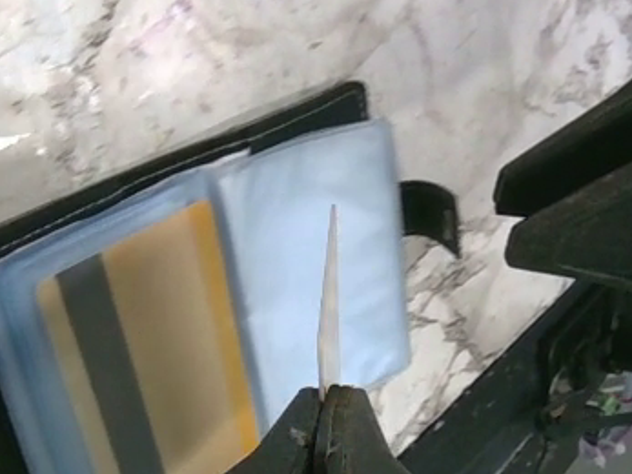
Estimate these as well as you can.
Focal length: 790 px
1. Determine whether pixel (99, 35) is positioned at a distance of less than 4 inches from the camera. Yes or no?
No.
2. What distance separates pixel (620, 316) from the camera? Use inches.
Around 18.4 inches.
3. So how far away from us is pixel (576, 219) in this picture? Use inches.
Around 7.9 inches.
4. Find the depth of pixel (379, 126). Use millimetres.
Around 243 millimetres.
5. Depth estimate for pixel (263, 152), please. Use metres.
Around 0.225 metres.
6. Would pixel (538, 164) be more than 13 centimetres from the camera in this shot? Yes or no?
Yes.
